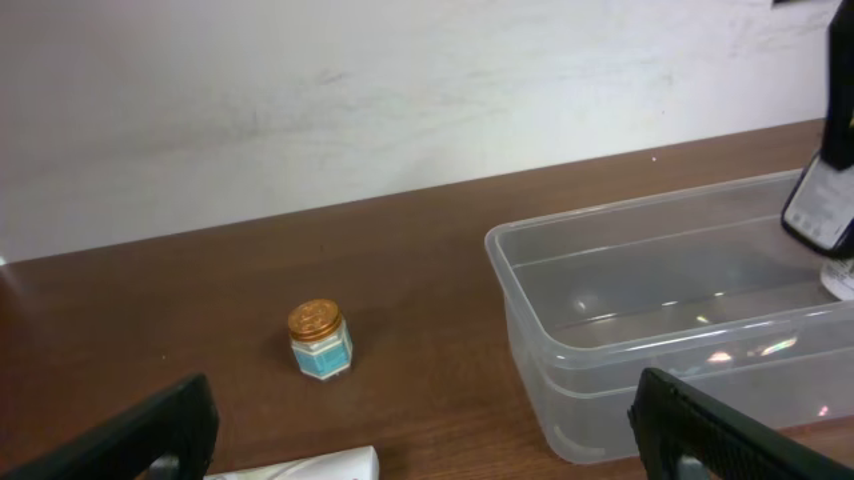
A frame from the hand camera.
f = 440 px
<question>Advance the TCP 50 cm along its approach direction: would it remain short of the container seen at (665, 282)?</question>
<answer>No.</answer>
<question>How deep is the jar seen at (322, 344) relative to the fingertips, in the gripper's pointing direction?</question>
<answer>17.9 cm.</answer>
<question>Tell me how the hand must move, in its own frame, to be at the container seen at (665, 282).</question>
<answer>Right by 18.6 cm, down by 10.6 cm, forward by 21.9 cm.</answer>
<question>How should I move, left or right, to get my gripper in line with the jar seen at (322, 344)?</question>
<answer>Left.</answer>
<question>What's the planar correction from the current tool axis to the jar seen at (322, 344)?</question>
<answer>Left by 7.7 cm, down by 13.4 cm.</answer>
